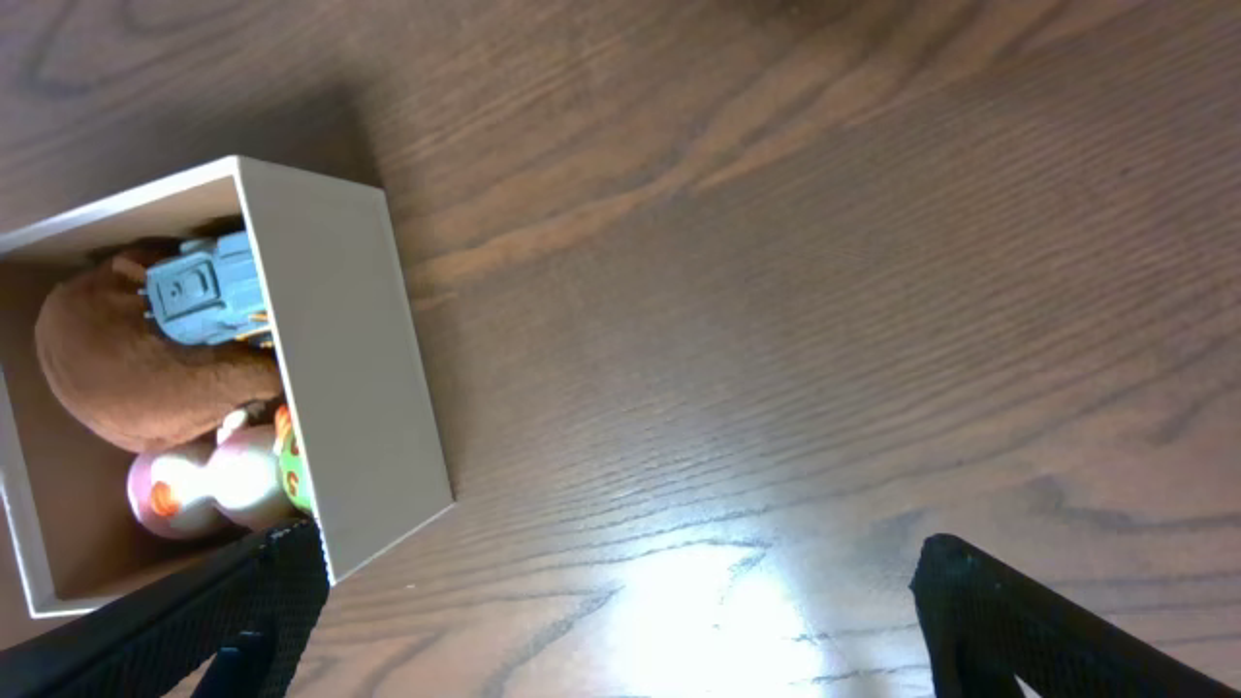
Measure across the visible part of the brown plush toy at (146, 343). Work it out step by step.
Actual size ≈ 10.2 cm
Opposite edges: (104, 263), (195, 436)
Size in the image = √((195 - 104)² + (436 - 263)²) = 195 px
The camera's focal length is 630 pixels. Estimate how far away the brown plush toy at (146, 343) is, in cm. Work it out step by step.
Depth = focal length · actual size / size in the image = 630 · 10.2 / 195 = 33.0 cm
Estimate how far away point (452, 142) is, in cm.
34.3
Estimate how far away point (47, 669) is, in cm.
5.9
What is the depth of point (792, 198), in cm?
30.1
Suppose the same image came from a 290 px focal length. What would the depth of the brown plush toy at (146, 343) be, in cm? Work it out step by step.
Depth = focal length · actual size / size in the image = 290 · 10.2 / 195 = 15.2 cm
